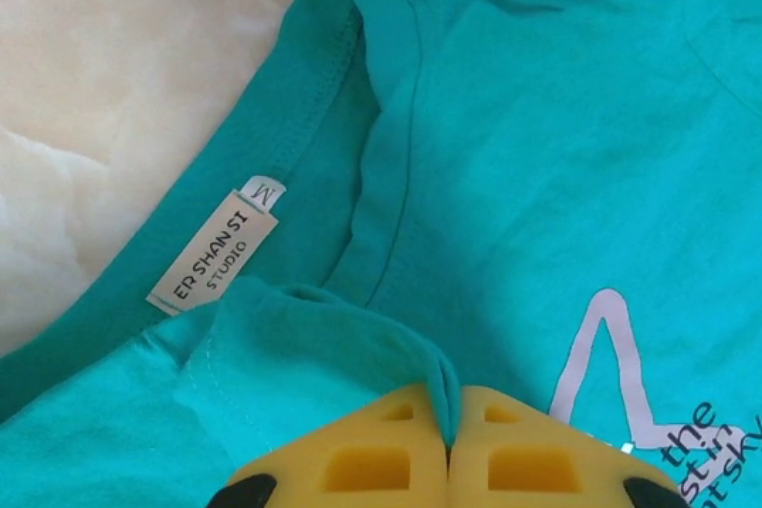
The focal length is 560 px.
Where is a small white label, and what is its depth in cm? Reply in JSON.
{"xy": [213, 258], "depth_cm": 16.1}
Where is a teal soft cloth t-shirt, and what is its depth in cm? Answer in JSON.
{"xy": [554, 144], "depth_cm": 20.9}
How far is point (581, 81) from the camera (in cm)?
21.1
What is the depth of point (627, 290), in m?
0.233
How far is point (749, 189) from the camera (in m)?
0.258
